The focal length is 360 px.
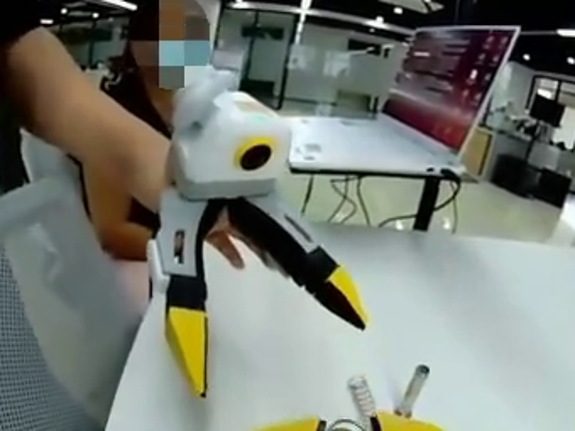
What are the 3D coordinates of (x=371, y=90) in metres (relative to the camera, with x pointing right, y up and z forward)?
(1.293, 2.061, 5.483)

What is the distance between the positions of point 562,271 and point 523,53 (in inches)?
249.47

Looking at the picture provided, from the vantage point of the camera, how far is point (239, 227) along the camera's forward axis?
0.917 feet

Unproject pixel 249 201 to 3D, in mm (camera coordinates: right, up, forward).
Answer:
(-28, 10, 263)

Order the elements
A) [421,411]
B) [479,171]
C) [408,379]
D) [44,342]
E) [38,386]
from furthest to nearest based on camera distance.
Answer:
[479,171]
[408,379]
[421,411]
[44,342]
[38,386]

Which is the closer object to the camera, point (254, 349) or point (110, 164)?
point (110, 164)

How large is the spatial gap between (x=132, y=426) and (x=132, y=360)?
75 mm

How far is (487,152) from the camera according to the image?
14.888 ft

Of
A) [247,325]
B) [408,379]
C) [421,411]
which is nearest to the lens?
[421,411]

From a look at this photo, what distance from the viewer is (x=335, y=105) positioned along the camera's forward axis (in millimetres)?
5635

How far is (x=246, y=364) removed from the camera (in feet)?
1.01

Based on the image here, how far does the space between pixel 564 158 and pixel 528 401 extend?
568.6 cm

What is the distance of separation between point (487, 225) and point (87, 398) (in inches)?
140.28

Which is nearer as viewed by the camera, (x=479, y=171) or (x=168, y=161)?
(x=168, y=161)

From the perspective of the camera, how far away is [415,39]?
696 millimetres

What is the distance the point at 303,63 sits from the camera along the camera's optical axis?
18.000 ft

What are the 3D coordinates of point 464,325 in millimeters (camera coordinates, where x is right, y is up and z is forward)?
(214, -131, 385)

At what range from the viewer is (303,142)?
1.790 ft

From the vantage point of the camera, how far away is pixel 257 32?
546.9cm

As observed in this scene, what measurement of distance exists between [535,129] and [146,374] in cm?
565.7

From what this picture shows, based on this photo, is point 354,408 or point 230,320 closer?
point 354,408

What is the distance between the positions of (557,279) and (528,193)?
15.875ft

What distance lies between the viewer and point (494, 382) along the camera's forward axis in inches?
11.55
